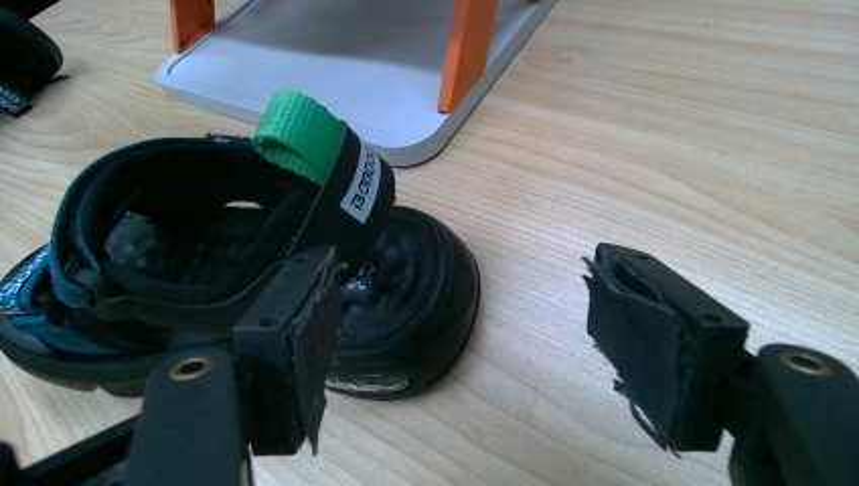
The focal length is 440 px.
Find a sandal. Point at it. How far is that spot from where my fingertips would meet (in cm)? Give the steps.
Where the fingertips would meet: at (463, 268), depth ≈ 11.2 cm
Sandal: at (189, 213), depth ≈ 18.7 cm
Forward = object depth - fingertip depth = 18.7 - 11.2 = 7.5 cm
Right of the fingertips ≈ -11.1 cm
Down from the fingertips ≈ -1.9 cm
Total distance = √(forward² + right² + down²) = √(7.5² + (-11.1)² + (-1.9)²) = 13.5 cm
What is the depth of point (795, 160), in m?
0.180
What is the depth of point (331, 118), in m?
0.114
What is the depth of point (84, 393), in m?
0.187
